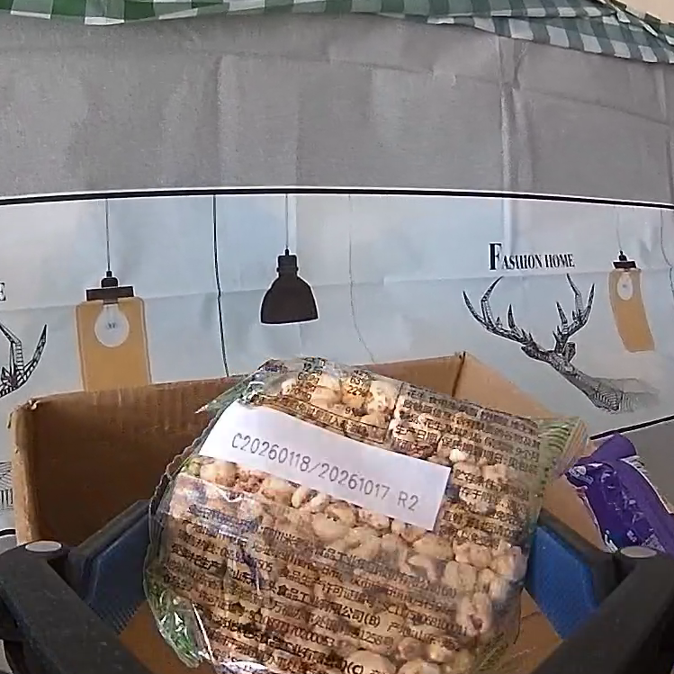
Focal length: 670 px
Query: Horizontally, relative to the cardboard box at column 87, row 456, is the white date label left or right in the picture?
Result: right
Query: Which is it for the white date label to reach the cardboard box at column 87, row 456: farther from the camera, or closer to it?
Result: farther
